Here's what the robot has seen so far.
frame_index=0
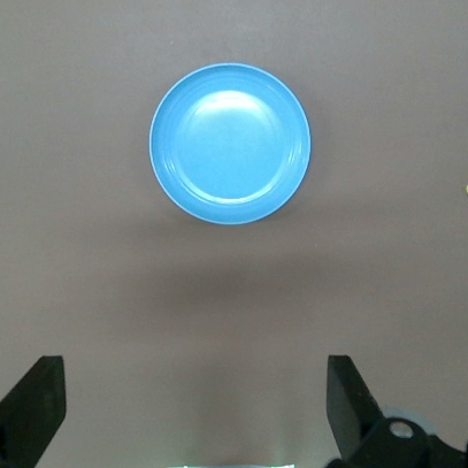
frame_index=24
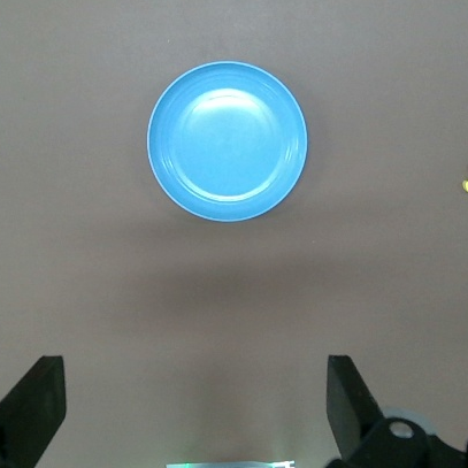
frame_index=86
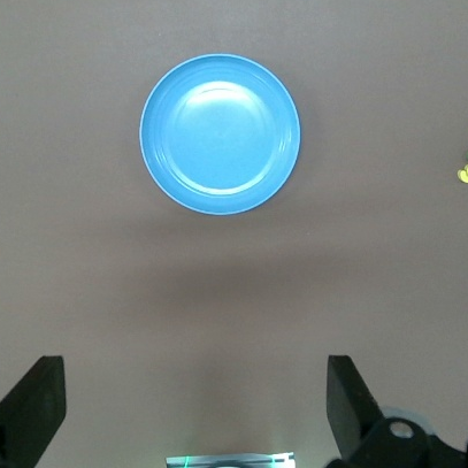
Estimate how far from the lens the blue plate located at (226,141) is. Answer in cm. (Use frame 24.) Approximately 56.9cm
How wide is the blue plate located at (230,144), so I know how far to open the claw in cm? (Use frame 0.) Approximately 19.9cm
